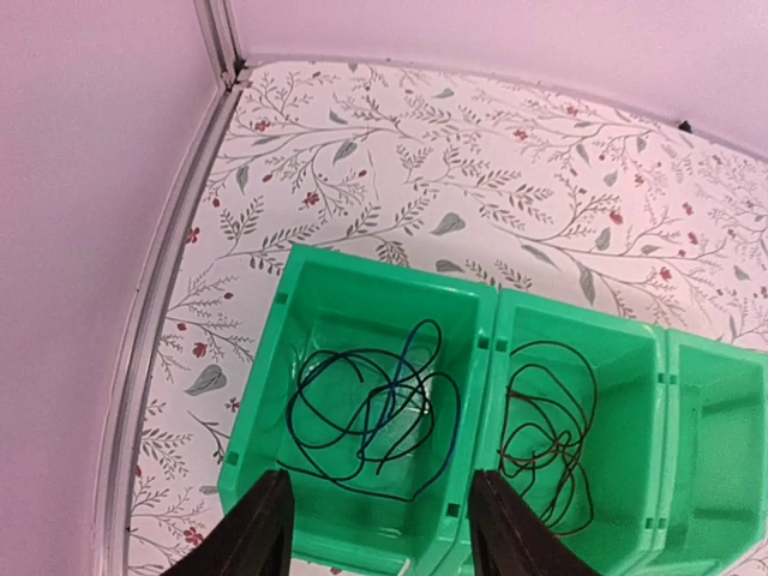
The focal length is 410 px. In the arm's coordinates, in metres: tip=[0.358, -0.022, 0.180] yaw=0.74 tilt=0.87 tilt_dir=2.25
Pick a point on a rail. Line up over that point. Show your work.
Rail: at (157, 325)
Spot straight below the gripper: (363, 467)
Offset right in the image ≈ -0.167 m
Offset up in the image ≈ 0.097 m
Image right, in the arm's axes = (cos(yaw), sin(yaw)) = (cos(0.74), sin(0.74)) = (0.738, 0.674)
Image up, in the arm's axes = (-sin(yaw), cos(yaw)) = (-0.674, 0.738)
Move = offset right × image right + offset up × image up = -0.167 × (0.738, 0.674) + 0.097 × (-0.674, 0.738) = (-0.189, -0.041) m
Target = tip + move = (0.358, -0.022) + (-0.189, -0.041) = (0.169, -0.063) m
Length of the move = √((-0.189)² + (-0.041)²) = 0.193 m
Lined up before moving (within 0.02 m)? 0.193 ≥ 0.02, so no
